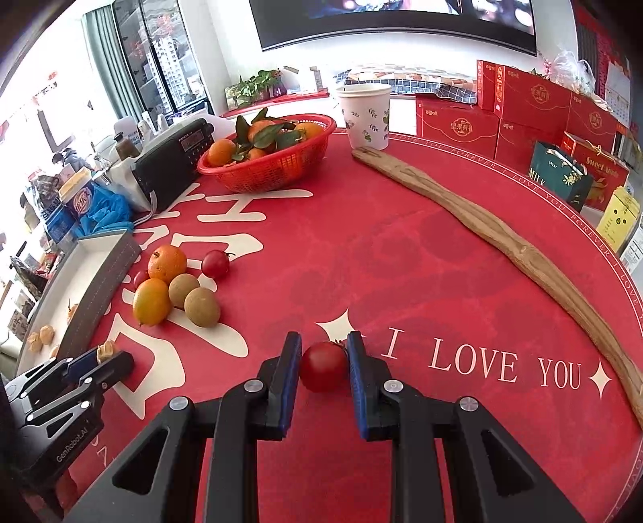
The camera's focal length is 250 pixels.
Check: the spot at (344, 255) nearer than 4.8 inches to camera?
No.

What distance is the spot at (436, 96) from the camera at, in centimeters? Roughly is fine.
Approximately 98 centimeters.

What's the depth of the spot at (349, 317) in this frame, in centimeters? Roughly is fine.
It's roughly 15 centimeters from the lens.

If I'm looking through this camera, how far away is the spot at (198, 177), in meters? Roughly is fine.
0.34 meters from the camera.

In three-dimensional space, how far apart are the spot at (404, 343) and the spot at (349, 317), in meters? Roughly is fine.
Around 0.04 meters.

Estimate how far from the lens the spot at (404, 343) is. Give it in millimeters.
Roughly 128 millimeters from the viewpoint.

